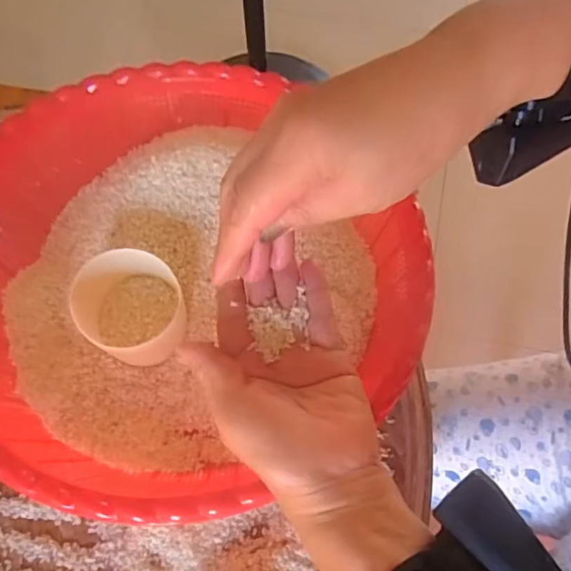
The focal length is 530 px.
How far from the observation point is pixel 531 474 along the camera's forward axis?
42.8 cm

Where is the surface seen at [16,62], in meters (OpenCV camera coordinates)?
(-0.765, -0.610, 1.692)

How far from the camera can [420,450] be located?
388 millimetres

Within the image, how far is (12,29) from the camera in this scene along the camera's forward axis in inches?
63.39

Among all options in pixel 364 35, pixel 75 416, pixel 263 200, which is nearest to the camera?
pixel 263 200

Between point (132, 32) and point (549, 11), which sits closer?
point (549, 11)

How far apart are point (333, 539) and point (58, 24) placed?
1738 mm

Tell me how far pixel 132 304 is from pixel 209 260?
71 mm

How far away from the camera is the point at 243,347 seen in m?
0.319

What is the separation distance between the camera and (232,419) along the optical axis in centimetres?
26.7

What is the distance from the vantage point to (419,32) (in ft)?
5.764

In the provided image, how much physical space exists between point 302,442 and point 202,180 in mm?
250

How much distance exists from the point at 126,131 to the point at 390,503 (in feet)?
1.268

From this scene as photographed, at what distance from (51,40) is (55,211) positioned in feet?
4.589

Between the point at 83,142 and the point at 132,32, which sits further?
the point at 132,32

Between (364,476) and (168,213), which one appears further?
(168,213)

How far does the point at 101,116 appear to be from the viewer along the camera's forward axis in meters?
0.483

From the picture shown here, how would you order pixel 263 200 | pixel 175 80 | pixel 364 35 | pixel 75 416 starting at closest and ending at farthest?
pixel 263 200
pixel 75 416
pixel 175 80
pixel 364 35

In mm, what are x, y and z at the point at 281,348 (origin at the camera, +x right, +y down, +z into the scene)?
(-2, 40, 315)

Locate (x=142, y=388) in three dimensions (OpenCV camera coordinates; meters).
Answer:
(-0.117, 0.087, 0.430)

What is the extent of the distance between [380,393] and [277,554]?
0.517 ft

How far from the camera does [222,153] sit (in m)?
0.450

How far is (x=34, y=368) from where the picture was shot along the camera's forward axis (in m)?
0.421
